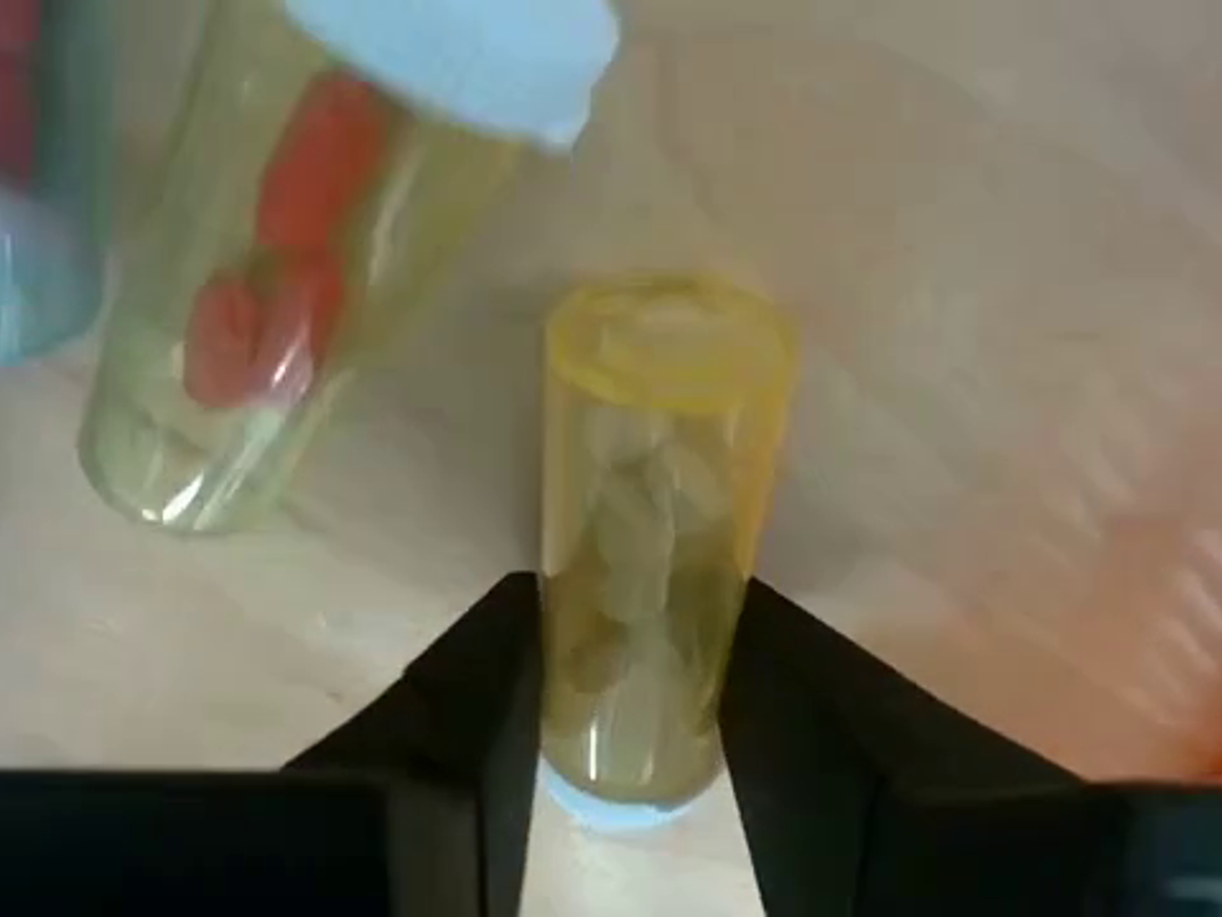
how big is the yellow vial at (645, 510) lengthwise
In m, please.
Probably 0.067m.
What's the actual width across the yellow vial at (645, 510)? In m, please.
I'd say 0.025m.
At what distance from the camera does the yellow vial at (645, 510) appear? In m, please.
It's about 0.091m away.
